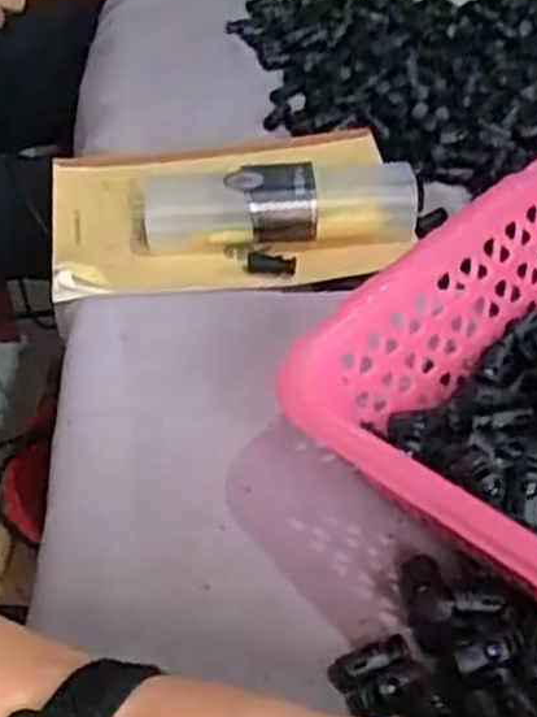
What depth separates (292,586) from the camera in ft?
1.196

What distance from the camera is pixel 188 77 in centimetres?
74.6

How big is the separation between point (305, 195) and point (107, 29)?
0.349 m

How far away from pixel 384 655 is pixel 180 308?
0.754 feet

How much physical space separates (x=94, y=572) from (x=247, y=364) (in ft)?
0.459

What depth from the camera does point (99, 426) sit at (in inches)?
16.68

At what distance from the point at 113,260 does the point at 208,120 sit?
0.222 meters

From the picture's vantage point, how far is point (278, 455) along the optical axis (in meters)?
0.418

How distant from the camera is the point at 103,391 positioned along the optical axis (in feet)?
1.442

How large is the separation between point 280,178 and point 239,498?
0.706ft

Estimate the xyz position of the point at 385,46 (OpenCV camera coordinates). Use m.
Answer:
(0.087, -0.232, 0.712)

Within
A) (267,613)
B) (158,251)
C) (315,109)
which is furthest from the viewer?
(315,109)

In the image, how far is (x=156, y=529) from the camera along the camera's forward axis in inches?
15.03

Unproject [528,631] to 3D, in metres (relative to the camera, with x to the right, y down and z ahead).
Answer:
(0.092, 0.097, 0.328)

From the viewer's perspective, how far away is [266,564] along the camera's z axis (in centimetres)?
37.2

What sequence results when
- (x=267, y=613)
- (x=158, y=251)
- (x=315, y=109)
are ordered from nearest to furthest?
(x=267, y=613) < (x=158, y=251) < (x=315, y=109)

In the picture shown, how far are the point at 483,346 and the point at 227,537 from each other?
0.475 ft

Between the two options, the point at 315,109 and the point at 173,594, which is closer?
the point at 173,594

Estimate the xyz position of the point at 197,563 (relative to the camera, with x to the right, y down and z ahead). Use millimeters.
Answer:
(-29, 83, 370)

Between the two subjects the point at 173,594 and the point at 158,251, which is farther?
the point at 158,251

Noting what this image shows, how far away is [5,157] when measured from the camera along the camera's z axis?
795 mm

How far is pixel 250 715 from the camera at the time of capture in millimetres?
251
